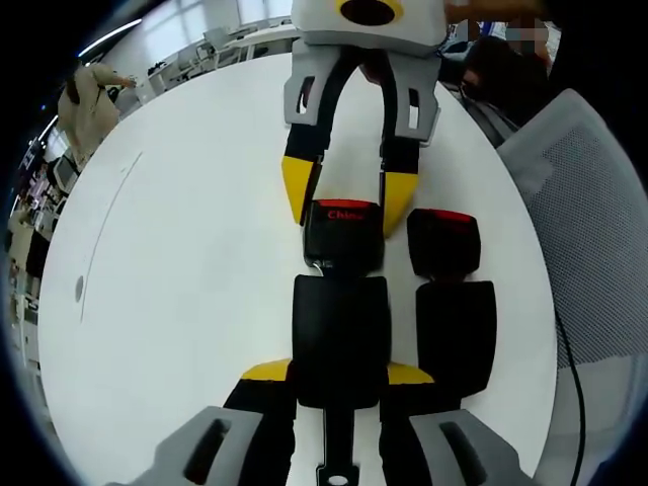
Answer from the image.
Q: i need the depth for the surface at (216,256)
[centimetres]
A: 15.2 cm.
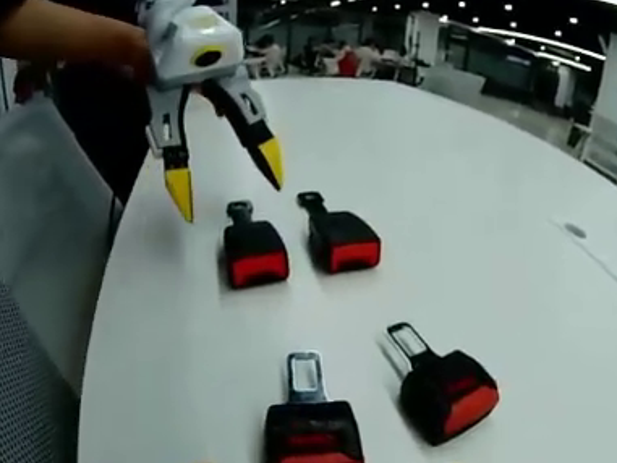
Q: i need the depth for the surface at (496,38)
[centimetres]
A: 490.0 cm.
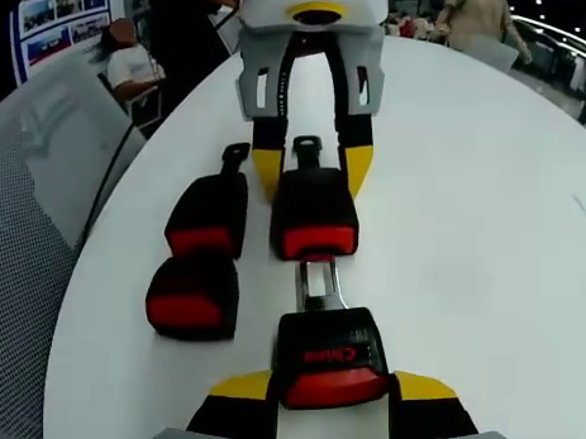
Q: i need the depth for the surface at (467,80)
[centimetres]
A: 53.9 cm.
